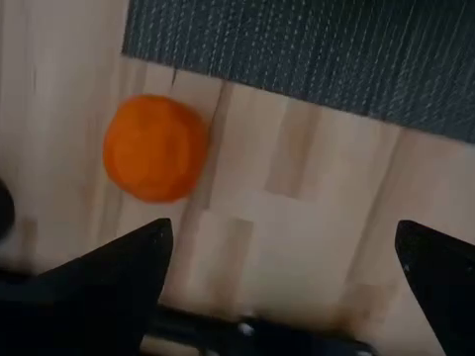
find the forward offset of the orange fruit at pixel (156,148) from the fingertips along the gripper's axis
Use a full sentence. Looking down the gripper's axis, the fingertips are behind the orange fruit at pixel (156,148) by 0.096 meters.
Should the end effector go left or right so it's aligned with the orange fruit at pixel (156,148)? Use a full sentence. Measured against the claw, the orange fruit at pixel (156,148) lies left.
